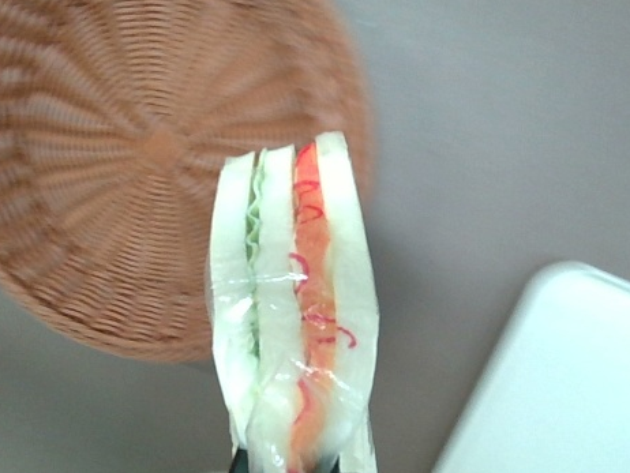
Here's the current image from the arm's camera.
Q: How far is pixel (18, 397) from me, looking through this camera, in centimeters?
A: About 45.2 cm
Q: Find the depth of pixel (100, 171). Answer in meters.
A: About 0.396 m
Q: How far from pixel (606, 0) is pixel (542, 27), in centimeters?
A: About 4.3 cm
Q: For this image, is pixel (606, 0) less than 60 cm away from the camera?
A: Yep
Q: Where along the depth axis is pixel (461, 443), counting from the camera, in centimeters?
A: About 41.7 cm
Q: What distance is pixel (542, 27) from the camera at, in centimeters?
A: About 36.1 cm
